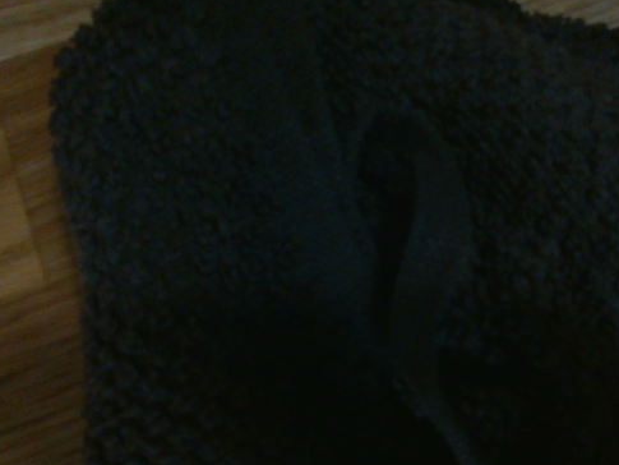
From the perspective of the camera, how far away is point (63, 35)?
16.7 centimetres

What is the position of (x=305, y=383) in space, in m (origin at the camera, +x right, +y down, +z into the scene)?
(-0.001, 0.028, 0.142)

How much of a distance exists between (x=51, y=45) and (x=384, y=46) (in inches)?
2.77

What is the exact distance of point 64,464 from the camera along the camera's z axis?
161mm

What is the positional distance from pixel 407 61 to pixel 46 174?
0.256 feet

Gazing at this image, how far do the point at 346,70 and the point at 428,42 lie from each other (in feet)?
0.057

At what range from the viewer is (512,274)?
141 millimetres

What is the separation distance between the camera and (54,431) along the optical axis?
0.531ft

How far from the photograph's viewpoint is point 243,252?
0.483ft

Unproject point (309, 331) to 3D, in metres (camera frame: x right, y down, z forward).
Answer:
(0.000, 0.018, 0.143)

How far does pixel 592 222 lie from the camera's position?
0.143 m

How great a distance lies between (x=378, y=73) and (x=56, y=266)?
0.253 feet

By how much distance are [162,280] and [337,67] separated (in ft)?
0.176

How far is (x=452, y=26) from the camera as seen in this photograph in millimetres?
156

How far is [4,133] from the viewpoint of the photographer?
16.6cm

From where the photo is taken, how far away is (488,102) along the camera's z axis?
0.150 m

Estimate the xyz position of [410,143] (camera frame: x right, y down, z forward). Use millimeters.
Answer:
(19, -17, 149)

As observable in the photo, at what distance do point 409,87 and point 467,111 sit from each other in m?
0.012
